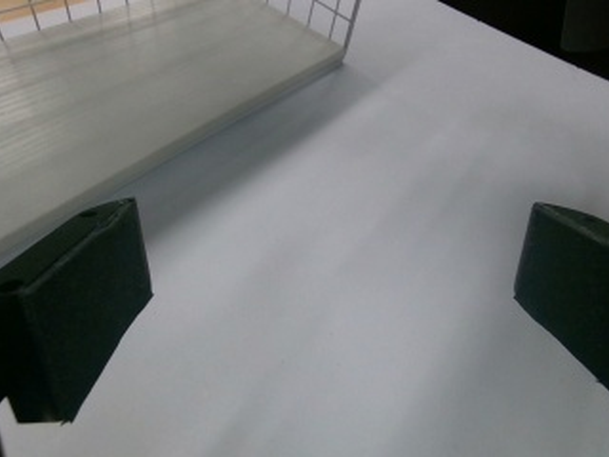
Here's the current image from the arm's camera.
Comparing the spot at (122, 221) and the spot at (341, 402), the more distant object is the spot at (341, 402).
The camera's distance to the spot at (391, 286) is greater than its distance to the spot at (231, 412) by 5.5 centimetres.
A straight line from the spot at (231, 412) to the spot at (391, 286) would be 10.9 centimetres long.
The spot at (223, 143) sits 28.3 centimetres from the camera.
